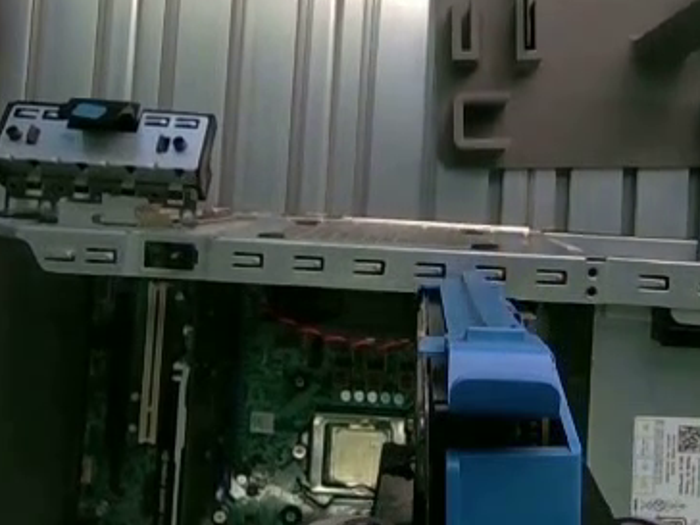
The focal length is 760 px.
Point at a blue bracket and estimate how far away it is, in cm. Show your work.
Location: (510, 491)
Edge pixels: (447, 447), (575, 433)
Size in pixels = sqrt((575 - 447)^2 + (447 - 433)^2) = 129 px
Real size: about 2.0 cm
Distance = focal length * real size / size in pixels = 760 * 2.0 / 129 = 11.8 cm
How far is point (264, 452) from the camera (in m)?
0.420
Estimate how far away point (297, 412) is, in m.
0.422
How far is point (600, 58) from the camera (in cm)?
44.7
